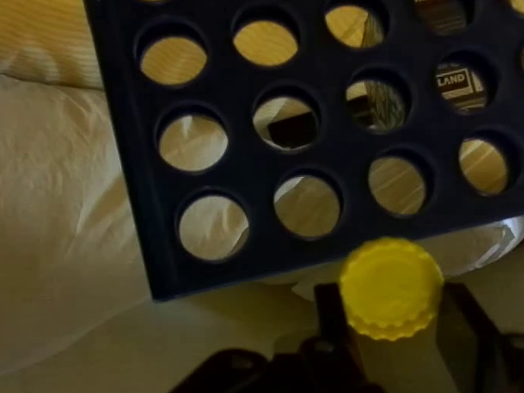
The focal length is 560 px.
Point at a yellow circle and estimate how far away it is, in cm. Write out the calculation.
Location: (391, 287)
Edges: (380, 238), (405, 337)
Size in pixels = sqrt((405 - 380)^2 + (337 - 238)^2) = 102 px
Real size ≈ 3.0 cm
Distance = focal length * real size / size in pixels = 560 * 3.0 / 102 = 16.5 cm
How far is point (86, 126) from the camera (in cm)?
45.8
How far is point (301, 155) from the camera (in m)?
0.195
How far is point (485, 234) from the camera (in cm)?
153.0
